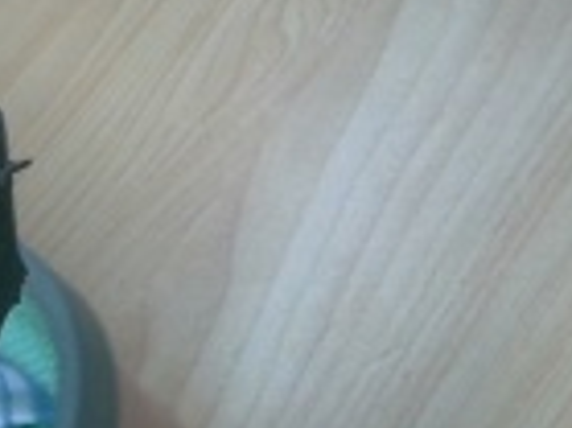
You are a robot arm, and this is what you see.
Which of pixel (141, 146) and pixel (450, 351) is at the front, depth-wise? pixel (450, 351)
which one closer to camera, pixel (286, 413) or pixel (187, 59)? pixel (286, 413)
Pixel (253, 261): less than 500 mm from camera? yes
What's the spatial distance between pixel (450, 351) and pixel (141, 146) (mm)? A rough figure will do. 119 mm
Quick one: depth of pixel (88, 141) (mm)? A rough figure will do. 292 mm
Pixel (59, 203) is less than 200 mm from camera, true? no
